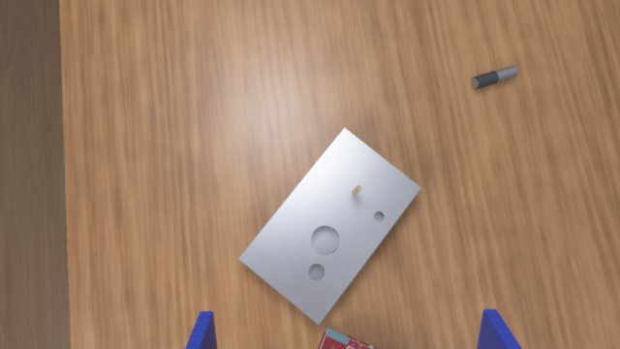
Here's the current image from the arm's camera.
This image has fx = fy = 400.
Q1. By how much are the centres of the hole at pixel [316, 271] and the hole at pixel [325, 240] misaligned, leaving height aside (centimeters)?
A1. Approx. 3.1 centimetres.

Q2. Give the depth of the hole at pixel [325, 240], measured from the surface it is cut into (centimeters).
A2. Approx. 1.1 centimetres.

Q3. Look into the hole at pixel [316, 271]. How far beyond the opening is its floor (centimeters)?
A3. Approx. 0.9 centimetres.

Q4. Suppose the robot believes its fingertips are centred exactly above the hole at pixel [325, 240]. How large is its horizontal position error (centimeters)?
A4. Approx. 3.5 centimetres.

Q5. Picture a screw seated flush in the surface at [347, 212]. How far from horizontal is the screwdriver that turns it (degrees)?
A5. Approx. 90°.

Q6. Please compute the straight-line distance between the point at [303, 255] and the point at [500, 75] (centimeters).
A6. Approx. 29.3 centimetres.

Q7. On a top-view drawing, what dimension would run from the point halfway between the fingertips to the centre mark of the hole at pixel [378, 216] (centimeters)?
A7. Approx. 8.8 centimetres.

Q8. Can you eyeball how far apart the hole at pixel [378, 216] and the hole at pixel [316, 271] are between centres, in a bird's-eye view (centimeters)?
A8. Approx. 8.1 centimetres.

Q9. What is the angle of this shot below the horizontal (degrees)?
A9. Approx. 80°.

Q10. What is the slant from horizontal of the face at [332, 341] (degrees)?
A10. Approx. 0°.

